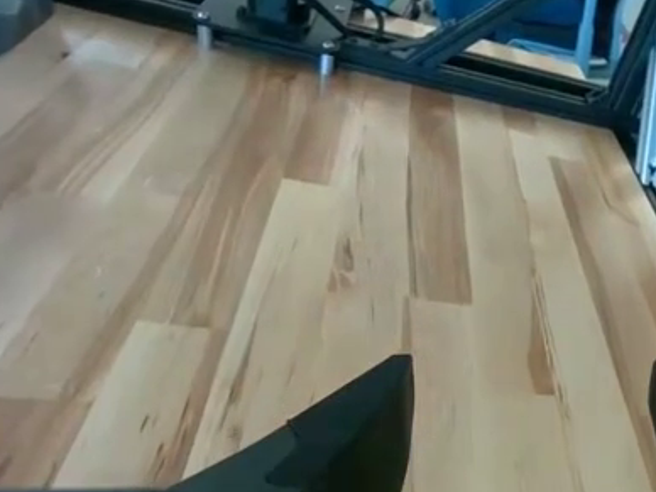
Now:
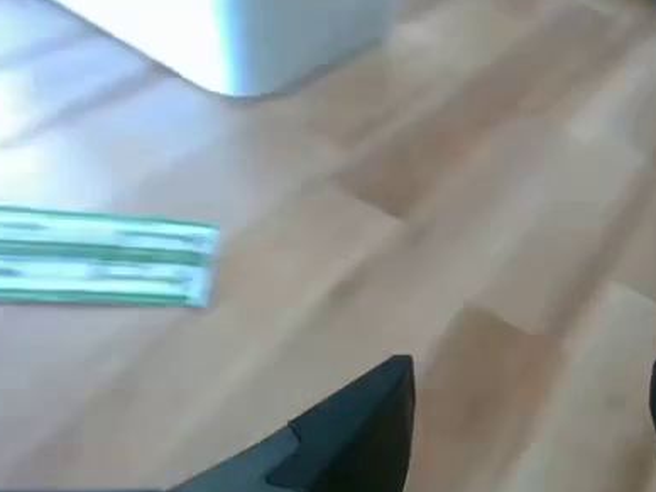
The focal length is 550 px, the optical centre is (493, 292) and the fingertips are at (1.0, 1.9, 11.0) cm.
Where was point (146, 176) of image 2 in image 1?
out of view
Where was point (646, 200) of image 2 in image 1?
[174, 238]
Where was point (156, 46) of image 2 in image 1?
out of view
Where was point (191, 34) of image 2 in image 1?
out of view
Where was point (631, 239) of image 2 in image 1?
[159, 277]
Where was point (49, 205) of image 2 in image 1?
out of view
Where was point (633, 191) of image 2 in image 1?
[162, 233]
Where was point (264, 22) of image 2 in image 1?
out of view
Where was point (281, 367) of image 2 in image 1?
out of view
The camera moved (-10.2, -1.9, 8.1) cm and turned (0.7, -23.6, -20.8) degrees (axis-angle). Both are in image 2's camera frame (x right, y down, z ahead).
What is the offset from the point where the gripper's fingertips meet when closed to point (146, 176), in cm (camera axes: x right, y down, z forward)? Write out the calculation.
Same point in image 1: out of view, so can't triangulate
Depth ≈ 21.2 cm
Right of the camera ≈ -13.6 cm
Down from the camera ≈ -4.5 cm
From the fingertips = (right, down, depth) - fingertips = (-13.6, -4.5, 21.2) - (1.0, 1.9, 11.0) = (-14.6, -6.4, 10.2) cm
Between the fingers? no
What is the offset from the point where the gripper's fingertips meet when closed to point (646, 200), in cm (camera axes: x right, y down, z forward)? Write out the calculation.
Same point in image 1: (174, 238)
Lens distortion: small
With the camera's turn undone = (174, 238) rotated by (-0.7, 23.6, 20.8) degrees = (459, 193)
Shift in x = 459 - 646 = -187 px
Pixels from centre = 459 - 493 = -34 px
Depth = (focal length · move right - pixels from centre · move ahead) / shift = (550 · (-10.2) - (-34) · 8.1) / (-187) = (-5610 - (-275.4)) / (-187) = -5334.6 / (-187) = 28.5 cm
Right of the camera = (x - centre x) · depth / focal length = (646 - 493) · 28.5 / 550 = 7.9 cm
Down from the camera = (y - centre y) · depth / focal length = (200 - 292) · 28.5 / 550 = -4.8 cm
From the fingertips = (right, down, depth) - fingertips = (7.9, -4.8, 28.5) - (1.0, 1.9, 11.0) = (6.9, -6.7, 17.5) cm
Between the fingers? no
